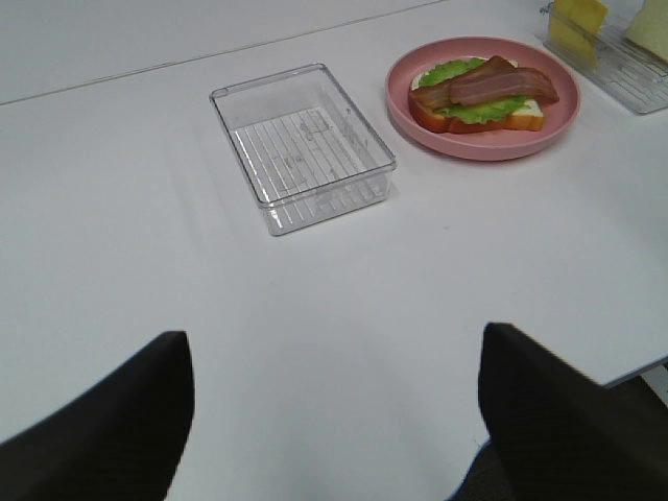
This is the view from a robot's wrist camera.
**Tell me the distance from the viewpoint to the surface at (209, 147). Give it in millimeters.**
About 567mm.

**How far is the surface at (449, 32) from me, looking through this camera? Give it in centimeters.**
The surface at (449, 32) sits about 71.2cm away.

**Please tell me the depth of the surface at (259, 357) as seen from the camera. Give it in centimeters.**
Somewhere near 39.7cm.

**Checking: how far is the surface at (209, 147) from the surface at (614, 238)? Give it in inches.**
Roughly 16.2in in a straight line.

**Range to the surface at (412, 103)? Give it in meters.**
Roughly 0.575m.

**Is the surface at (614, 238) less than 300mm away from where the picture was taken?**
no

